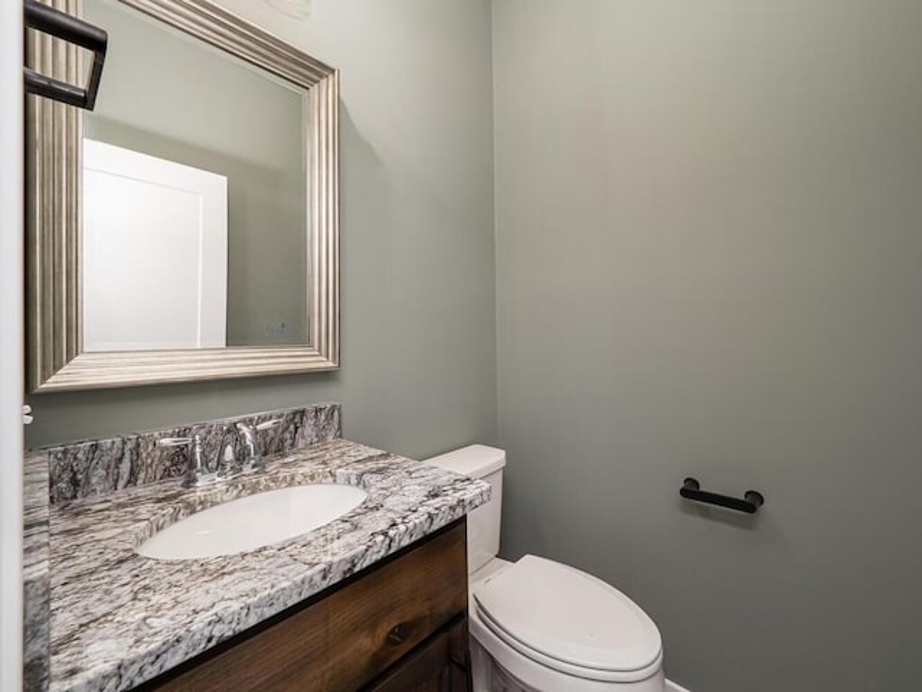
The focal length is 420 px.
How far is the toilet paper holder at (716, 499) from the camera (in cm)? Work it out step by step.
Edge pixels: (680, 487), (763, 504)
Actual span ≈ 24.1 cm
Span in pixels = √((763 - 680)² + (504 - 487)²) = 85 px
Distance = focal length × actual span / span in pixels = 420 × 24.1 / 85 = 119.1 cm
